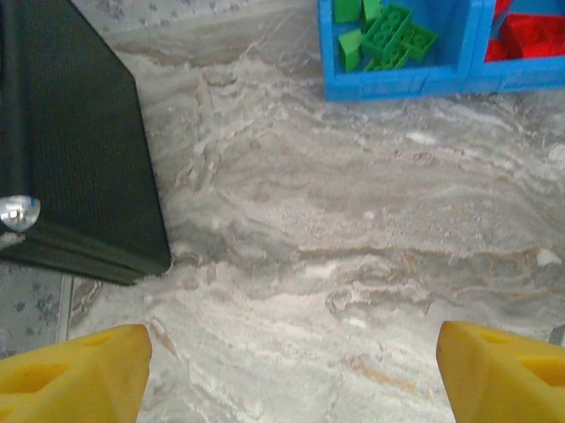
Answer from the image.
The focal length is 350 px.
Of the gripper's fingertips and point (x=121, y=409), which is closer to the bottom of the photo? point (x=121, y=409)
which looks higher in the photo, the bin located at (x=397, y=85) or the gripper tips the bin located at (x=397, y=85)
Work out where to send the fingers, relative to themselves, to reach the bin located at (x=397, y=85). 11.8 centimeters to the right, 3.4 centimeters up and 33.8 centimeters forward
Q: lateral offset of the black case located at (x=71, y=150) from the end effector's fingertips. 17.3 centimeters to the left
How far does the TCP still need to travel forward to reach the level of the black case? 19.5 centimeters
